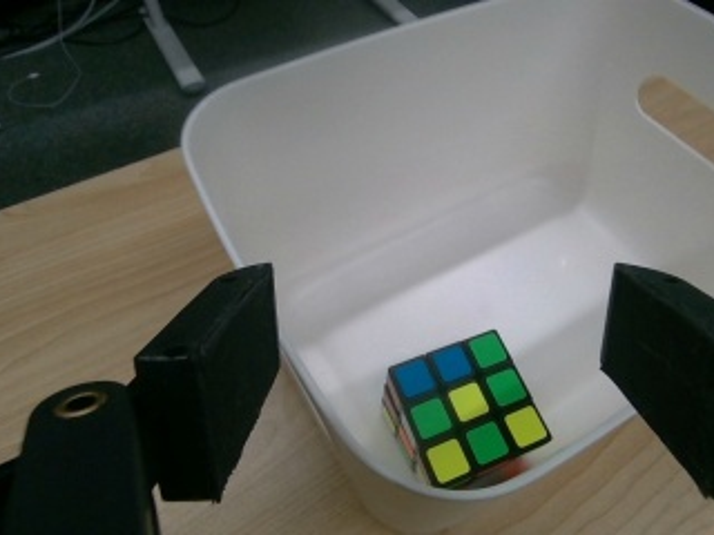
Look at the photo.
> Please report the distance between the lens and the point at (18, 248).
around 34.1 centimeters
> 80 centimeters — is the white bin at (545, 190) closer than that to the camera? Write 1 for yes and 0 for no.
1
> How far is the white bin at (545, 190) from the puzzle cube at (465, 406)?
around 20.6 centimeters
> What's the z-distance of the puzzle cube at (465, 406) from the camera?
around 20.9 centimeters
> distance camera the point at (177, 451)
around 7.1 centimeters
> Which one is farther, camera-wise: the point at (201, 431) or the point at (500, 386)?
the point at (500, 386)
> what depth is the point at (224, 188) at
around 21.3 centimeters
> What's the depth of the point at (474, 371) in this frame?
around 21.8 centimeters
